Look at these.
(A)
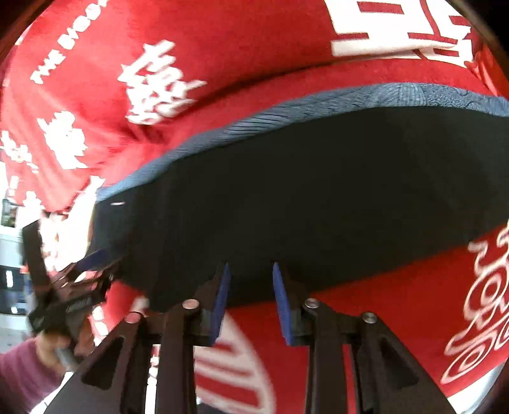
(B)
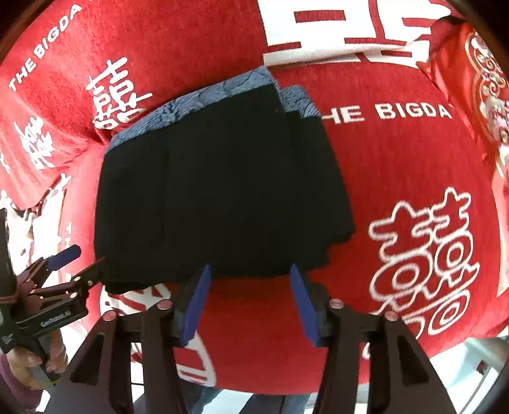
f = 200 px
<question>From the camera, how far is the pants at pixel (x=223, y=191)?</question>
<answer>14.6 centimeters.</answer>
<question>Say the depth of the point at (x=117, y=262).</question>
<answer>16.5 centimeters.</answer>
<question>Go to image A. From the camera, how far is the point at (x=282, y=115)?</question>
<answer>18.1 centimeters.</answer>
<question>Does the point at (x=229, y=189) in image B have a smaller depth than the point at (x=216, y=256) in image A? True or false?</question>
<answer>True.</answer>
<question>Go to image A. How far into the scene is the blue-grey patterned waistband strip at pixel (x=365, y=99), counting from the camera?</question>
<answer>14.4 centimeters.</answer>
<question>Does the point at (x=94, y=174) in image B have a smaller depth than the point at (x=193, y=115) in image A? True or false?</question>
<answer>False.</answer>
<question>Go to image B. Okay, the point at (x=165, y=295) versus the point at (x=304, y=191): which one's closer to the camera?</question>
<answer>The point at (x=304, y=191).</answer>
